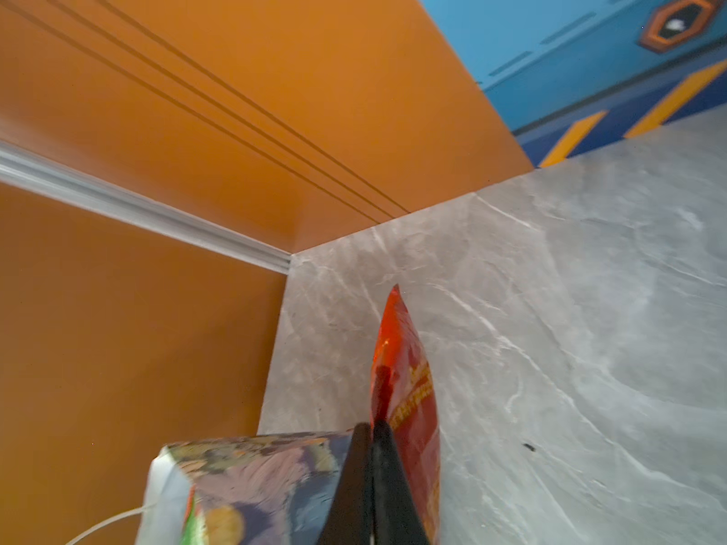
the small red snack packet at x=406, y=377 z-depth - 10.6 cm
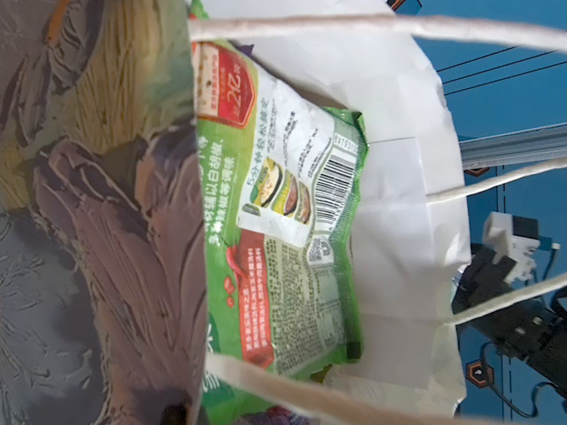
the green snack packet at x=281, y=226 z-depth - 17.6 cm
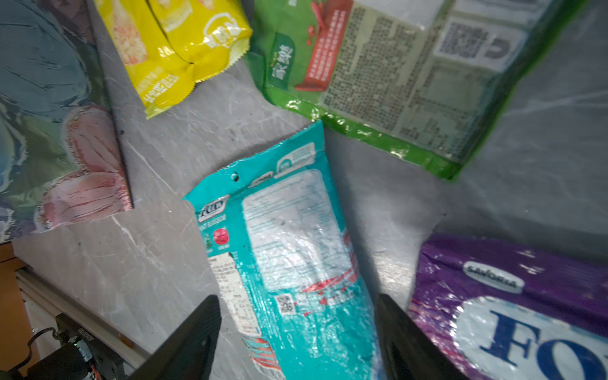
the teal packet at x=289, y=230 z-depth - 12.5 cm
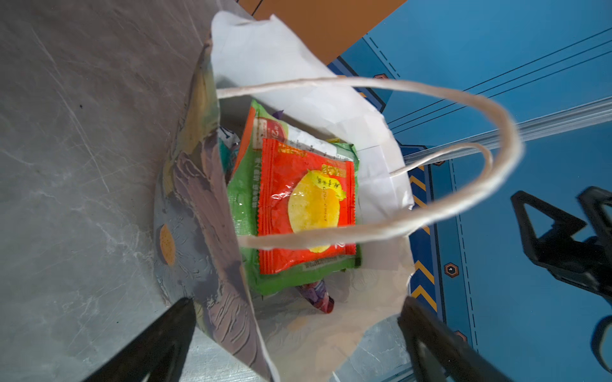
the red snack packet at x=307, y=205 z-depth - 16.3 cm
